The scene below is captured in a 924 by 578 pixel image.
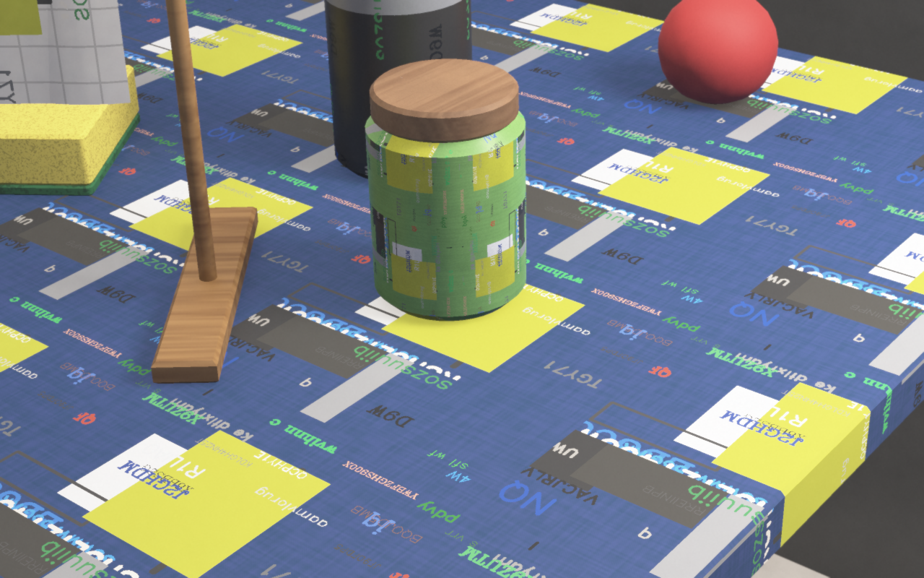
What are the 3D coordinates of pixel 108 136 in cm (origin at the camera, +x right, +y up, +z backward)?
(-20.6, 8.9, -92.8)

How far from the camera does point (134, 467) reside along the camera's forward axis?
67.1cm

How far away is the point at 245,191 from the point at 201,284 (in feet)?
0.423

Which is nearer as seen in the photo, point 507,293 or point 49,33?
point 49,33

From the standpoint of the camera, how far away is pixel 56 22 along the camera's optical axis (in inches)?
27.89

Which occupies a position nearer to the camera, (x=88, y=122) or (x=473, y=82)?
(x=473, y=82)

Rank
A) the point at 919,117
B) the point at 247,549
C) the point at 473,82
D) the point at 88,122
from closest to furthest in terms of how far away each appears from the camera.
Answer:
the point at 247,549
the point at 473,82
the point at 88,122
the point at 919,117

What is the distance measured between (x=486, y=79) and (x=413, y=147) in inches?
2.11

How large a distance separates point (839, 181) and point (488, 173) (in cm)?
25.8

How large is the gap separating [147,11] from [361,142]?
0.350 metres

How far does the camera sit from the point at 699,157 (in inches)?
36.47

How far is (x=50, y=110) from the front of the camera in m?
0.915

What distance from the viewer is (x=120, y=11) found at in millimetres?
1172

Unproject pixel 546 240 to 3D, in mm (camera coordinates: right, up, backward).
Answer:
(45, 25, -840)

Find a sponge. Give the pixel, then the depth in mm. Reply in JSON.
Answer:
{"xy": [63, 144], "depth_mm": 886}

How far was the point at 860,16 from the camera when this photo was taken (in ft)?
4.437

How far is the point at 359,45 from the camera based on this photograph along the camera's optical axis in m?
0.864

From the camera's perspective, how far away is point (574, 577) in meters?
0.602
